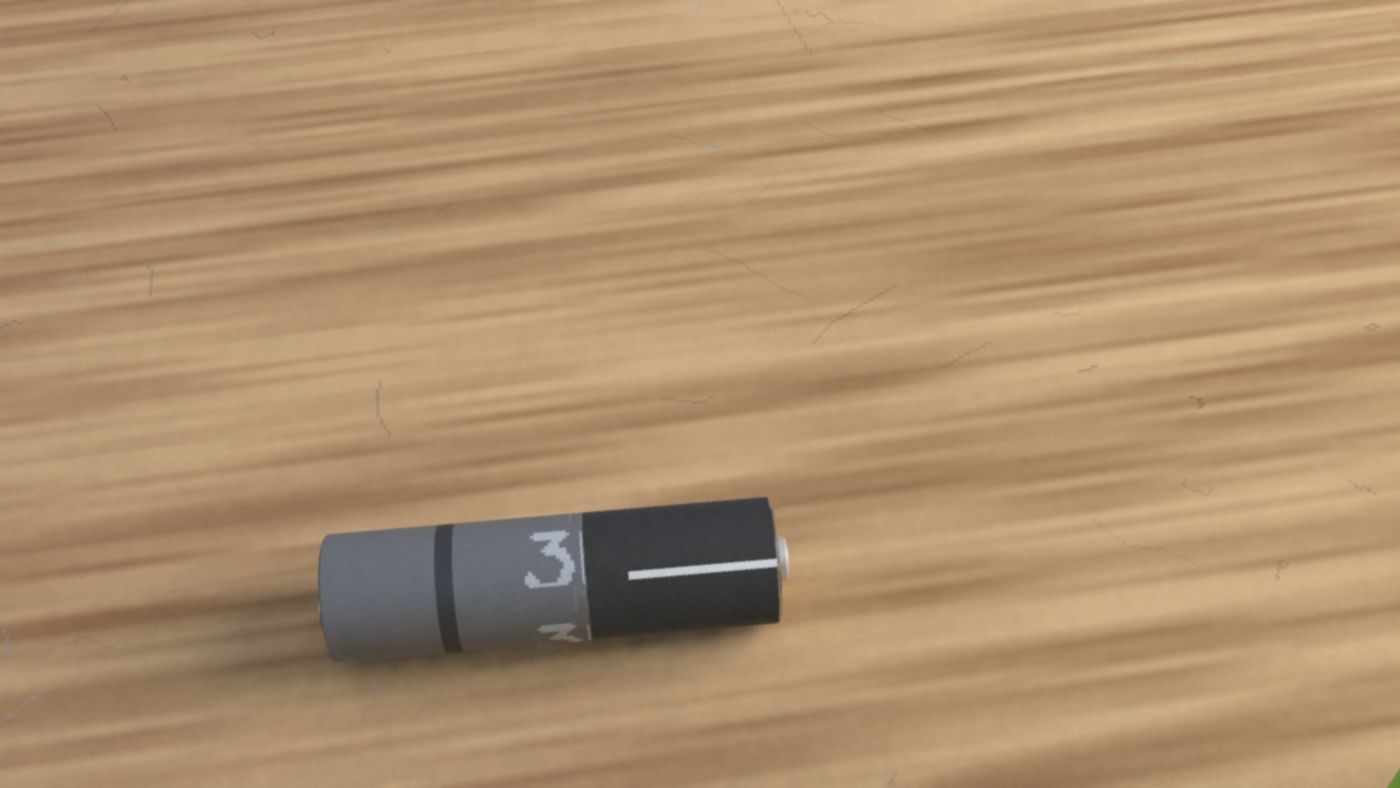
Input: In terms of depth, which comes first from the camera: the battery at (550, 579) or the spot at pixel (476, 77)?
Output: battery at (550, 579)
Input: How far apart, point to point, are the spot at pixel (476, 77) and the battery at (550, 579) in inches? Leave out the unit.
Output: 4.0
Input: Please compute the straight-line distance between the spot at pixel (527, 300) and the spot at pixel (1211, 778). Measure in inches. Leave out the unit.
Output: 4.1
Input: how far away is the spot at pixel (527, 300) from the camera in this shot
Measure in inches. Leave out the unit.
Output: 8.8
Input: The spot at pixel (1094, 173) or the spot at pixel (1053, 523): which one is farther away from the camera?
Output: spot at pixel (1094, 173)
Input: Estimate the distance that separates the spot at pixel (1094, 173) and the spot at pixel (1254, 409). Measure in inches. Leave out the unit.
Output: 1.8
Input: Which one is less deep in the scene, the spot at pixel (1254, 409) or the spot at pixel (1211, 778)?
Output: spot at pixel (1211, 778)
